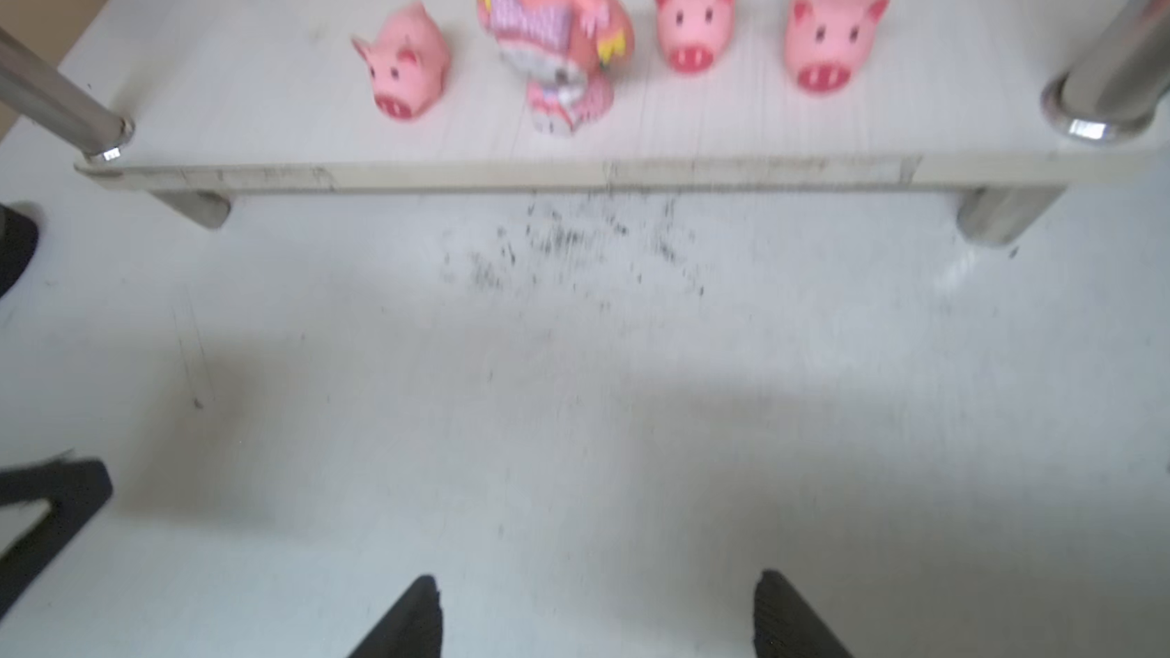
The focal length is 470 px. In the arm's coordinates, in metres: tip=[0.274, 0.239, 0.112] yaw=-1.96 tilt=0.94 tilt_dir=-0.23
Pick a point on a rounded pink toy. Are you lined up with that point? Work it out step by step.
Rounded pink toy: at (838, 9)
Spot straight below the gripper: (644, 595)
Error right in the picture ≈ 0.091 m
Error up in the picture ≈ 0.186 m
Picture right, in the arm's axes = (cos(yaw), sin(yaw)) = (cos(-1.96), sin(-1.96)) = (-0.379, -0.925)
Picture up, in the arm's axes = (-sin(yaw), cos(yaw)) = (0.925, -0.379)
Move = error right × picture right + error up × picture up = 0.091 × (-0.379, -0.925) + 0.186 × (0.925, -0.379) = (0.138, -0.155) m
Target = tip + move = (0.274, 0.239) + (0.138, -0.155) = (0.412, 0.084) m
Length of the move = √(0.138² + (-0.155)²) = 0.208 m
Lined up (within 0.02 m)? 0.208 ≥ 0.02, so no
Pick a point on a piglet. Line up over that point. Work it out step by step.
Piglet: at (406, 56)
Spot straight below the gripper: (644, 595)
Error right in the picture ≈ -0.090 m
Error up in the picture ≈ 0.206 m
Picture right, in the arm's axes = (cos(yaw), sin(yaw)) = (cos(-1.96), sin(-1.96)) = (-0.379, -0.925)
Picture up, in the arm's axes = (-sin(yaw), cos(yaw)) = (0.925, -0.379)
Move = error right × picture right + error up × picture up = -0.090 × (-0.379, -0.925) + 0.206 × (0.925, -0.379) = (0.225, 0.005) m
Target = tip + move = (0.274, 0.239) + (0.225, 0.005) = (0.499, 0.244) m
Length of the move = √(0.225² + 0.005²) = 0.225 m
Already lined up (within 0.02 m)? 0.225 ≥ 0.02, so no
